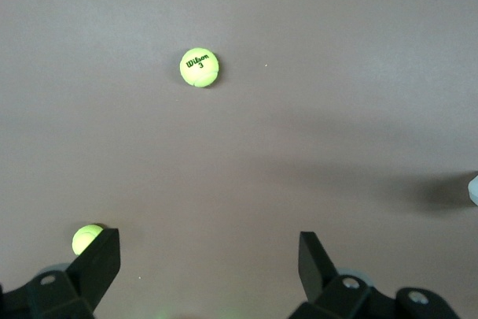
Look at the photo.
the ball seen at (199,66) from gripper fingertips (m):
0.40
